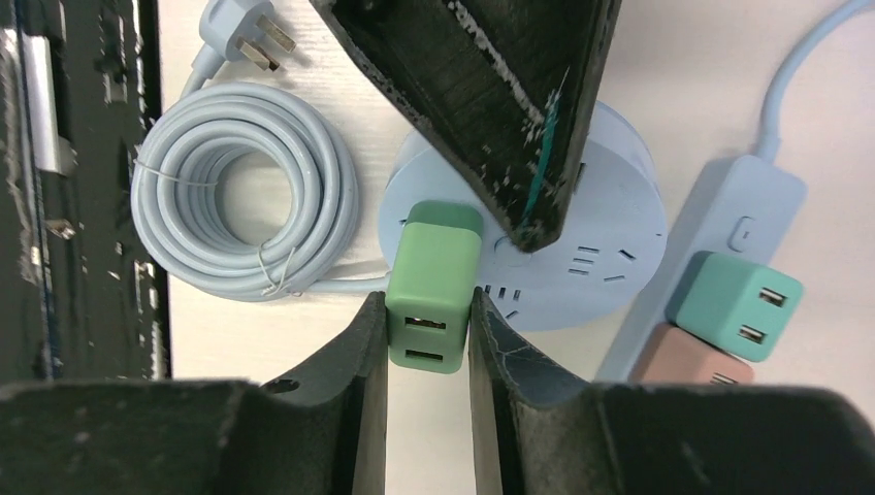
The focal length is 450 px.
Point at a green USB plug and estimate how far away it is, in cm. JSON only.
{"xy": [432, 281], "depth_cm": 13.2}
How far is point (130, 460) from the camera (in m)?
0.031
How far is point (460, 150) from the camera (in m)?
0.113
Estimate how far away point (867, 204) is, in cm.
25.7
